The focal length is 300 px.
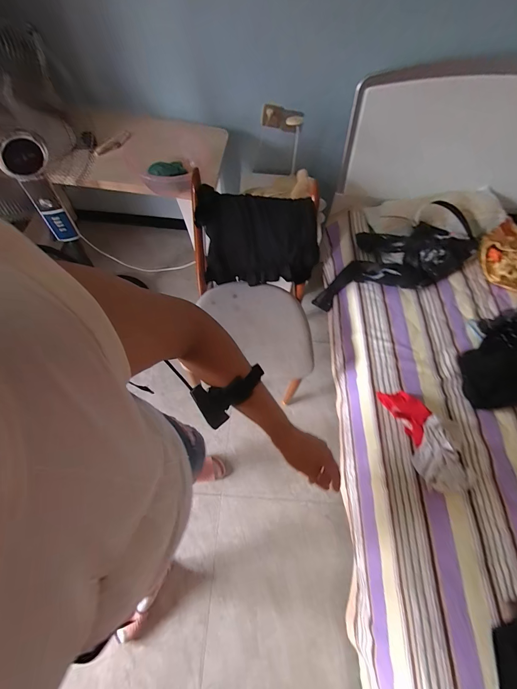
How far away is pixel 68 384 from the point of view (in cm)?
19.7

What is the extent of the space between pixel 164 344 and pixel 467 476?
100.5 cm

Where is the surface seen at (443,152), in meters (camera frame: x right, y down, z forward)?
(1.066, -1.101, 1.716)

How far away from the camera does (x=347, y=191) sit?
1589 mm

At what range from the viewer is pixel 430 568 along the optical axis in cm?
81.3

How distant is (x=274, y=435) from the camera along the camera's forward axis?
465 mm

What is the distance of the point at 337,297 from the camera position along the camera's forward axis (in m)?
1.45

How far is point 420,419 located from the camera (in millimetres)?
996

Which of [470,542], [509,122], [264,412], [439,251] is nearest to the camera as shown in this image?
[264,412]

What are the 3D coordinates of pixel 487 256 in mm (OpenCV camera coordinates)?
(1024, -395, 1338)

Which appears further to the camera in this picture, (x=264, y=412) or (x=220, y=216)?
(x=220, y=216)

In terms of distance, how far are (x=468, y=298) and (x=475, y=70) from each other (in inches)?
40.25

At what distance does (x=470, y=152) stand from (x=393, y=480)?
1.86 metres

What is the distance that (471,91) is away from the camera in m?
1.41

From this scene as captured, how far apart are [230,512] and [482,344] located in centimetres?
123.1

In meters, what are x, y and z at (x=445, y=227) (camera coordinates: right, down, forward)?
(0.874, -0.549, 1.395)

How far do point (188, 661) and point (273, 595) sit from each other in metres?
0.35

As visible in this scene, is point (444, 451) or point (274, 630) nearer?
point (444, 451)

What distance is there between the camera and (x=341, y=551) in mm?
1150

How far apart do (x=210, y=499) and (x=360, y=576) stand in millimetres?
614

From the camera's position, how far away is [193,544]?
1.18 metres

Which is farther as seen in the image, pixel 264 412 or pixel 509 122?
pixel 509 122

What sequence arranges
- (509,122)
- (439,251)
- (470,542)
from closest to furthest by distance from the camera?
(470,542) → (439,251) → (509,122)
